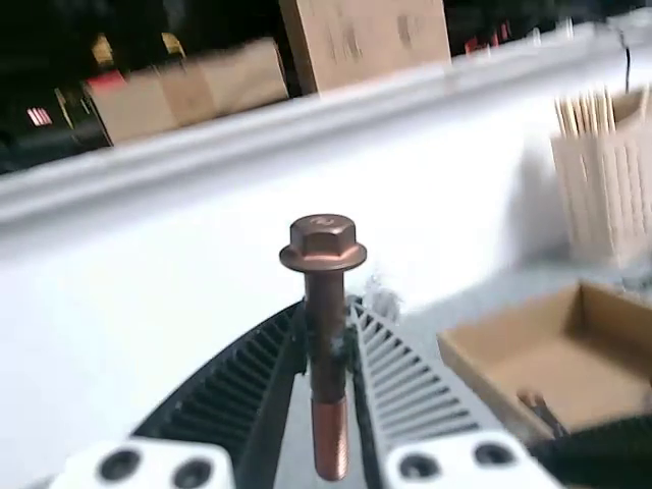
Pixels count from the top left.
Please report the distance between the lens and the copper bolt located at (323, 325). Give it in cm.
It's roughly 12.1 cm from the lens.

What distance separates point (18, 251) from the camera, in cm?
That's 40.2 cm.

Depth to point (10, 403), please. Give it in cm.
About 41.5 cm from the camera.

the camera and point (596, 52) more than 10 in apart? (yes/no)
Yes.

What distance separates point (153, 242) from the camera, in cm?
Depth: 44.5 cm.

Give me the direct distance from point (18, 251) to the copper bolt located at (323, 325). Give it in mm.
Roughly 389 mm in a straight line.

